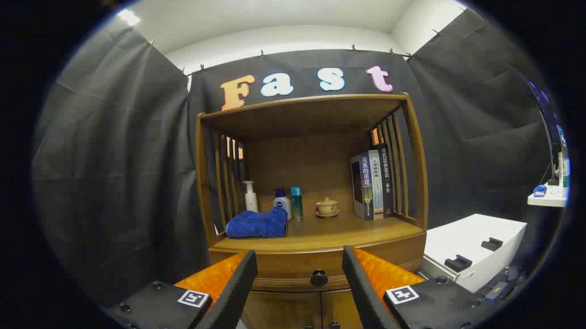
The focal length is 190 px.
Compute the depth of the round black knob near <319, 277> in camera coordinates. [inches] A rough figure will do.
13 inches

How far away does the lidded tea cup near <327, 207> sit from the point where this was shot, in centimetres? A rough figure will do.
66 centimetres

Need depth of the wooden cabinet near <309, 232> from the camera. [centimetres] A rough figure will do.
51 centimetres

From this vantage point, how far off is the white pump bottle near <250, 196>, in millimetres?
698 millimetres

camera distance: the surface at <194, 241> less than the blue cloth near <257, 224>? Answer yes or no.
no

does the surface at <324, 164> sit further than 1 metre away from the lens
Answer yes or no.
no

